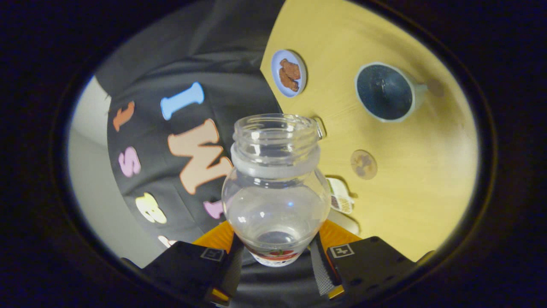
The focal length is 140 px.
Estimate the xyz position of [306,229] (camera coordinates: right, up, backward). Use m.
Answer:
(0.018, -0.047, -0.072)

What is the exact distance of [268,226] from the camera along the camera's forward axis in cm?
7.0

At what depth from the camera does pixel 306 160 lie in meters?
0.07

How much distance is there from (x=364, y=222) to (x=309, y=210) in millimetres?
469

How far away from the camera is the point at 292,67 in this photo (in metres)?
0.35

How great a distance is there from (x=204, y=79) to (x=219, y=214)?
90.0cm

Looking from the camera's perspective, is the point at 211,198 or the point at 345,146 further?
the point at 211,198

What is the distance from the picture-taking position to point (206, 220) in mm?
658

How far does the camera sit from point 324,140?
0.43 meters

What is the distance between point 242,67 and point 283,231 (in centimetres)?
91.8

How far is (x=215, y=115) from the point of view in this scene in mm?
655

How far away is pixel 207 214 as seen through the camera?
0.66 metres

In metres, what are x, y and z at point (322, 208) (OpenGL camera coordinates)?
(0.028, -0.034, -0.078)

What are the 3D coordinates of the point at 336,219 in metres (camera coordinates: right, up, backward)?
(0.211, -0.240, -0.416)

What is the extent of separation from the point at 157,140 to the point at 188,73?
1.698 ft

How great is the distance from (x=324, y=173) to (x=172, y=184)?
2.545ft

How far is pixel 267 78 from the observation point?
1.963 feet

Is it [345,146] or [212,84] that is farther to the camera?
[212,84]

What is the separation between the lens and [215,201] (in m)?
0.67

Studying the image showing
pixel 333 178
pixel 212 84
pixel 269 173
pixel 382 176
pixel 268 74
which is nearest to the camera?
pixel 269 173

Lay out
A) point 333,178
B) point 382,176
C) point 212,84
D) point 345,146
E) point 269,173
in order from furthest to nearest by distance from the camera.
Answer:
point 212,84 > point 333,178 > point 345,146 > point 382,176 > point 269,173

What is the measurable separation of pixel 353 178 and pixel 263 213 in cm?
37.8

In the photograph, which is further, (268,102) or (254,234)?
(268,102)
